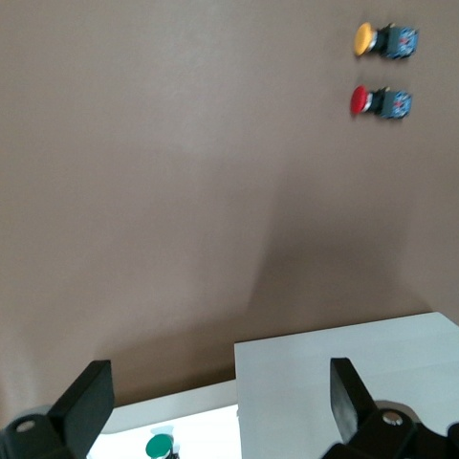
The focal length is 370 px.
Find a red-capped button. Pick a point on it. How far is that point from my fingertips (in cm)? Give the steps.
Where the fingertips would meet: at (220, 365), depth ≈ 16.4 cm
Red-capped button: at (360, 95), depth ≈ 51.1 cm
Ahead = object depth - fingertip depth = 51.1 - 16.4 = 34.7 cm
Right of the fingertips ≈ 17.1 cm
Down from the fingertips ≈ -24.8 cm
Total distance = √(ahead² + right² + down²) = √(34.7² + 17.1² + (-24.8)²) = 46.0 cm
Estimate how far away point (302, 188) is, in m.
0.564
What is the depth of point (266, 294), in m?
0.600
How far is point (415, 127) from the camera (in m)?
0.554
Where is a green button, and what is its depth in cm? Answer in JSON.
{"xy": [161, 445], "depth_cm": 54.4}
